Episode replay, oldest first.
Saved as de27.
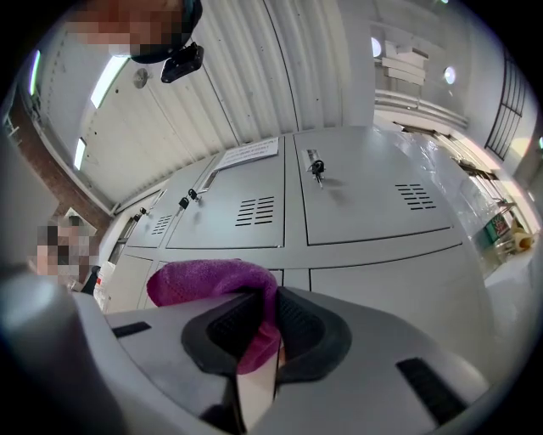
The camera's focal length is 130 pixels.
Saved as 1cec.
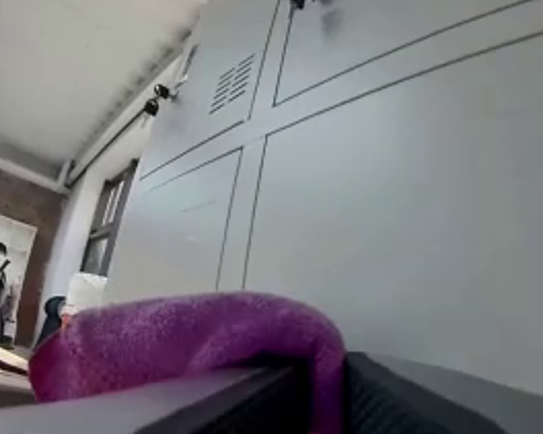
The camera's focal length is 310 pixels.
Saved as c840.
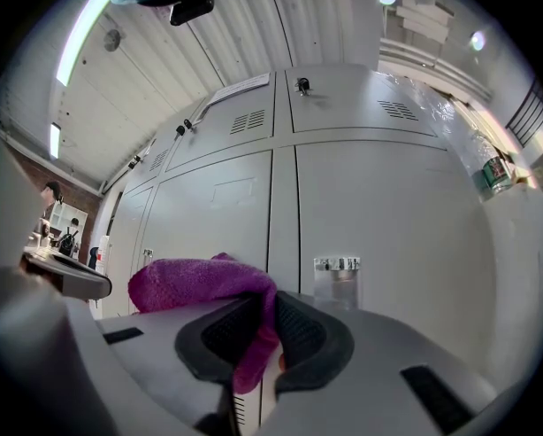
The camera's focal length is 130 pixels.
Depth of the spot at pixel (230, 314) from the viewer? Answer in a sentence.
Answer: The range from the camera to the spot at pixel (230, 314) is 6.4cm.
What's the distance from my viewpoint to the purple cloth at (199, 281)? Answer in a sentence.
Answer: The range from the camera to the purple cloth at (199, 281) is 8.1cm.
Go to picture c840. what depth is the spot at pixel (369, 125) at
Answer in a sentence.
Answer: The camera is separated from the spot at pixel (369, 125) by 15.1cm.
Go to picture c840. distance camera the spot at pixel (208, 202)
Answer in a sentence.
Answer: By my estimate, the spot at pixel (208, 202) is 17.4cm from the camera.
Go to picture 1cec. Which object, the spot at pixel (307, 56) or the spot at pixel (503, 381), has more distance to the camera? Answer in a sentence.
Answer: Of the spot at pixel (307, 56) and the spot at pixel (503, 381), the one farther from the camera is the spot at pixel (307, 56).
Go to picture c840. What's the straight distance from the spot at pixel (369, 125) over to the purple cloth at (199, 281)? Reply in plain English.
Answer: Straight-line distance, the spot at pixel (369, 125) to the purple cloth at (199, 281): 27.7cm.
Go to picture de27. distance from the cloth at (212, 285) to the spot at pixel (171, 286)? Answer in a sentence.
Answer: The straight-line distance between the cloth at (212, 285) and the spot at pixel (171, 286) is 3.4cm.
